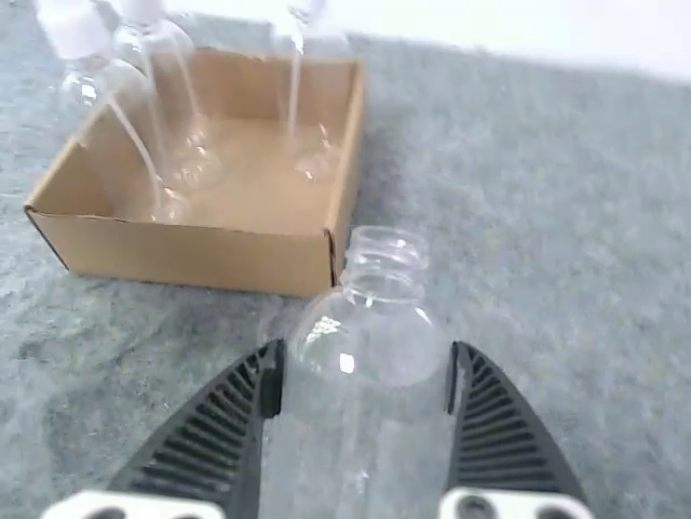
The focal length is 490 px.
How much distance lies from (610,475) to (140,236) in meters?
0.249

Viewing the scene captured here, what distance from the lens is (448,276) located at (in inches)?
11.20

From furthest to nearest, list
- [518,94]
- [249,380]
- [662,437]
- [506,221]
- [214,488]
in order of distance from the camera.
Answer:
[518,94]
[506,221]
[662,437]
[249,380]
[214,488]

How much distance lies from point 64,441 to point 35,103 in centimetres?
29.2

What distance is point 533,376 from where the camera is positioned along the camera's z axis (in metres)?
0.249

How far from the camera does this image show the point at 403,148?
0.351 m

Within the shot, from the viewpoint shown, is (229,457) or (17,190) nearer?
(229,457)

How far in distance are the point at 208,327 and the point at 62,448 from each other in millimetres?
84

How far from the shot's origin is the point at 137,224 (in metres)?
0.238

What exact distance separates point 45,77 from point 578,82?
444mm

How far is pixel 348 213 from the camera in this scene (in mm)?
284

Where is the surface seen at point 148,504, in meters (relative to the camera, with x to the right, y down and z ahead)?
(-0.031, 0.036, 0.073)

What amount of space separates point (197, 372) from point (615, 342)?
0.221 meters

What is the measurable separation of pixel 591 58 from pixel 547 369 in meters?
0.297

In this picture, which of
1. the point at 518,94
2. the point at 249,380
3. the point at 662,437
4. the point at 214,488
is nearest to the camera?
the point at 214,488

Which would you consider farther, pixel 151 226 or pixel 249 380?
pixel 151 226

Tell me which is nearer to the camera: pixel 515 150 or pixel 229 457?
pixel 229 457

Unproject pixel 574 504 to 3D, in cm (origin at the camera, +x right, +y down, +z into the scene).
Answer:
(3.3, 3.7, 7.4)

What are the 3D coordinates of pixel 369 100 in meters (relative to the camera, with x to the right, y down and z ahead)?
(0.011, -0.128, 0.389)

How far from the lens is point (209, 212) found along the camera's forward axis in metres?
0.311

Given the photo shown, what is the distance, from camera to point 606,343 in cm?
26.3

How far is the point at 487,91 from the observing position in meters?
0.394

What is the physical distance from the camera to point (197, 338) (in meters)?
0.258
